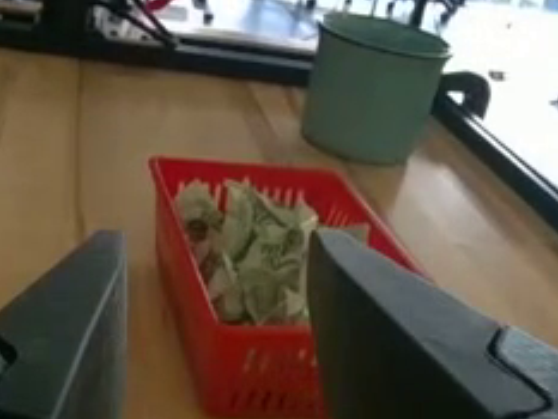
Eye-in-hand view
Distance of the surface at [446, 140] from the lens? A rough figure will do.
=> ~74 cm
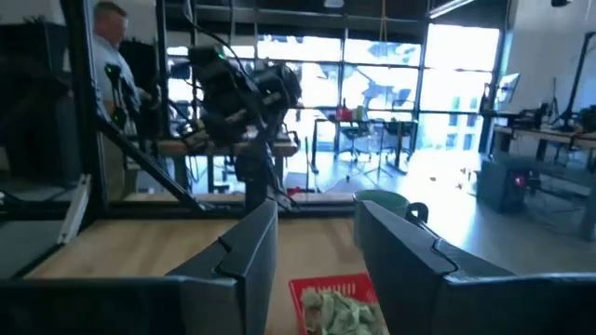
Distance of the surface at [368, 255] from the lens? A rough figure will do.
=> ~10 cm
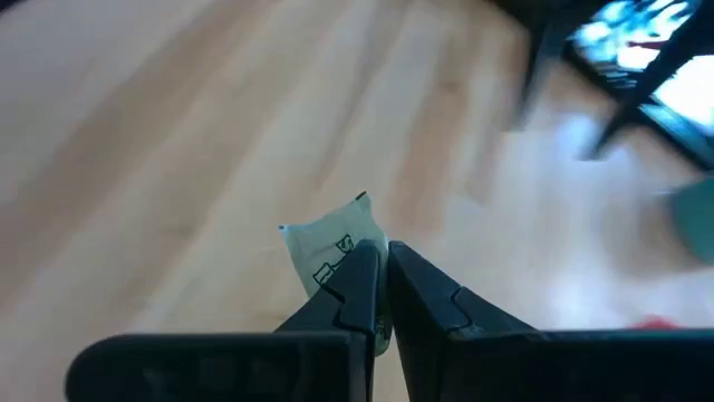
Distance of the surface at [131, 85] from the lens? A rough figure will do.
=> ~20 cm
